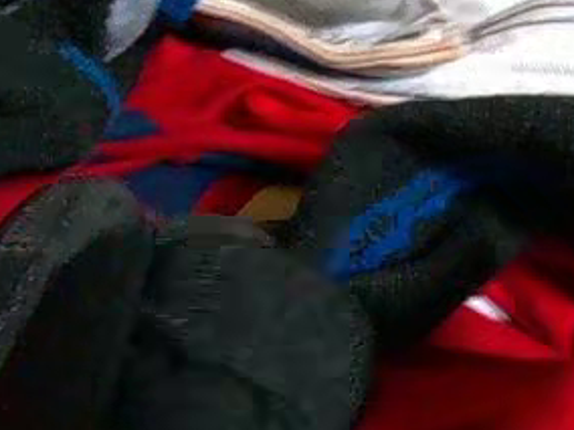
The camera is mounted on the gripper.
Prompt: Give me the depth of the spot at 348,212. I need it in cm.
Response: 12.4 centimetres

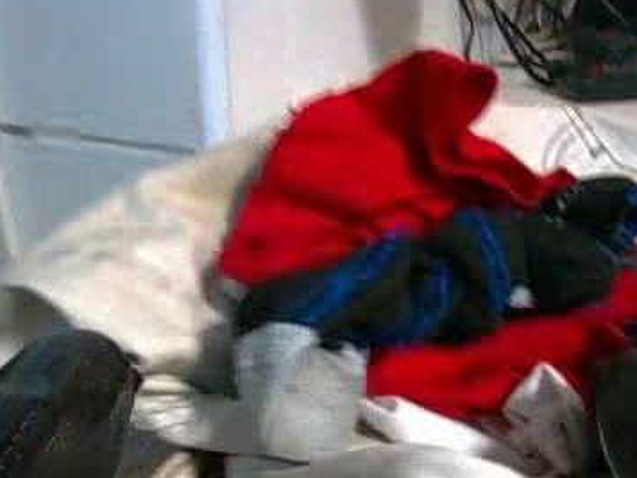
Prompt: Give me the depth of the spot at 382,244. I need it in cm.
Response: 23.8 centimetres

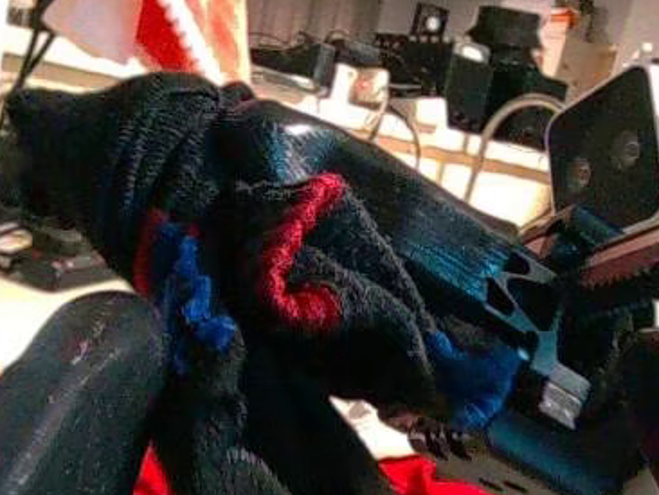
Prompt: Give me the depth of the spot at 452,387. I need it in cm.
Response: 11.3 centimetres

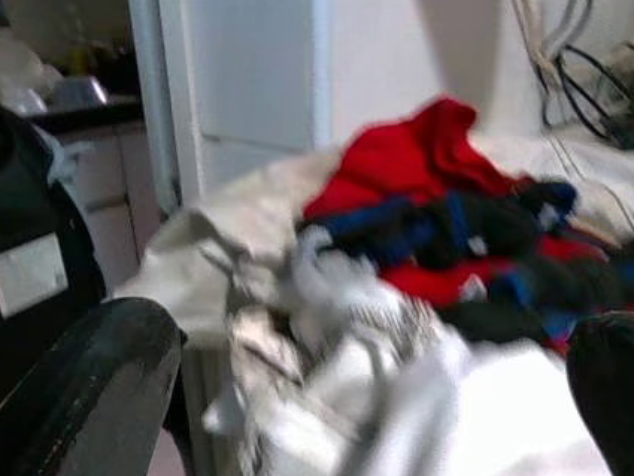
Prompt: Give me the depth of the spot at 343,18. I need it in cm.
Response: 42.7 centimetres

